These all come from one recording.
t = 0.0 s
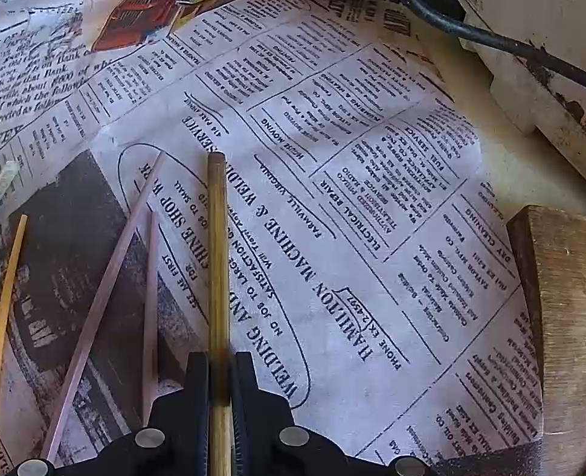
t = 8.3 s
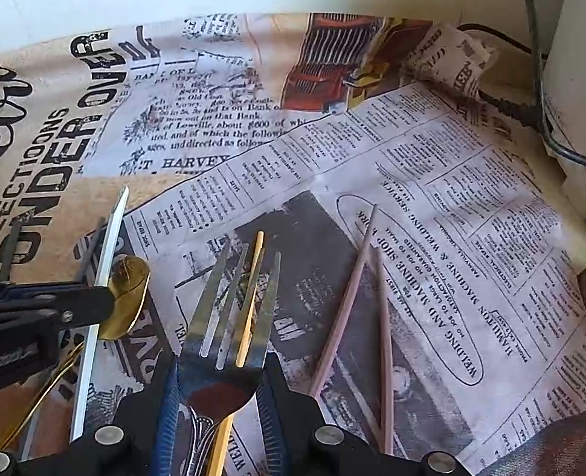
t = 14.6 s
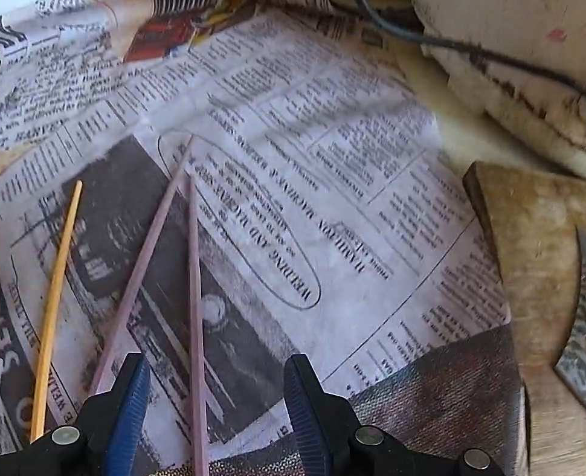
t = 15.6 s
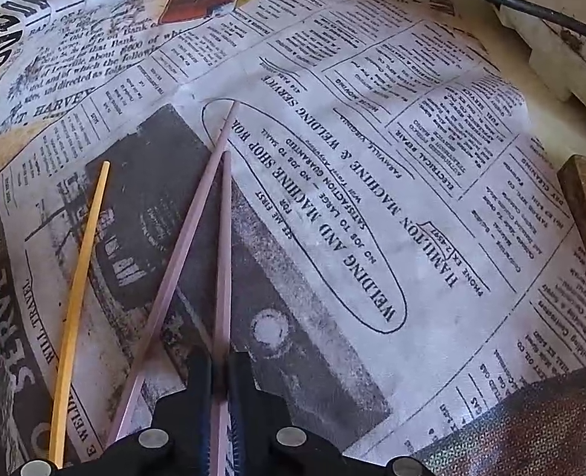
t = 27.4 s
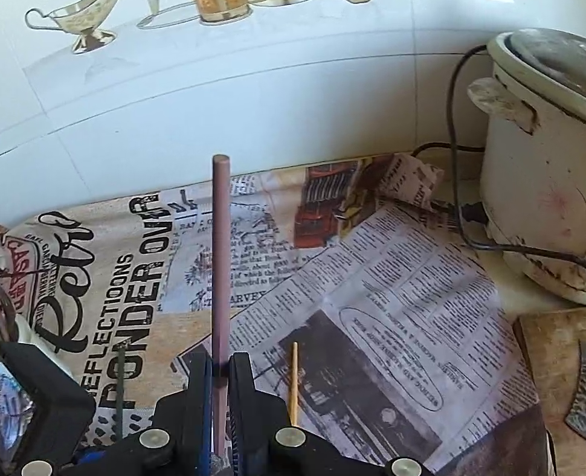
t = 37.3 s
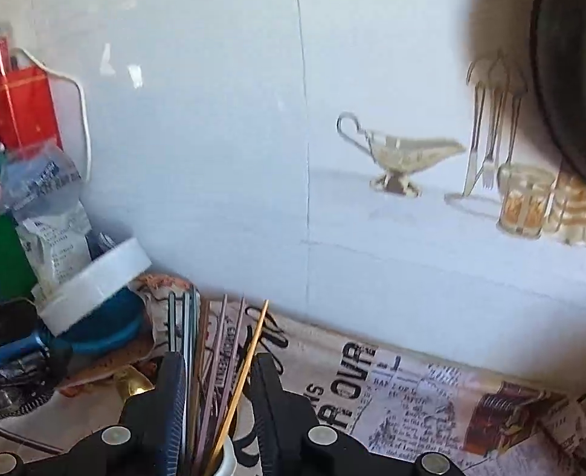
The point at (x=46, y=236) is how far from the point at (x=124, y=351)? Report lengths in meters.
approx 0.199 meters

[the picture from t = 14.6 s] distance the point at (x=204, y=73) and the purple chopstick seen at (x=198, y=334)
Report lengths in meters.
My estimate is 0.179 meters.

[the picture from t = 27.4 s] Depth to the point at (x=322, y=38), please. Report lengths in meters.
Roughly 0.355 meters.

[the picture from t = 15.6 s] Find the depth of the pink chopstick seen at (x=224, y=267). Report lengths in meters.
The camera is 0.135 meters from the pink chopstick seen at (x=224, y=267).

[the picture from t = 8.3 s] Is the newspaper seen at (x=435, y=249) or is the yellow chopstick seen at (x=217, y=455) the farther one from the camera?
The newspaper is further away.

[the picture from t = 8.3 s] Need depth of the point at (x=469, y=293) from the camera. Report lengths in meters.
About 0.194 meters.

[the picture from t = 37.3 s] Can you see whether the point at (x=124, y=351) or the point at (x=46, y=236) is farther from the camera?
Farther: the point at (x=124, y=351)

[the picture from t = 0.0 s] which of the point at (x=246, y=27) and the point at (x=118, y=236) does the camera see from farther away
That would be the point at (x=246, y=27).

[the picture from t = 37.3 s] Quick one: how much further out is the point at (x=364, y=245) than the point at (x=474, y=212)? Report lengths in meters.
Looks like 0.069 meters.

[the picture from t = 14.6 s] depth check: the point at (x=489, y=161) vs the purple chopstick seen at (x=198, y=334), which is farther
The point at (x=489, y=161).

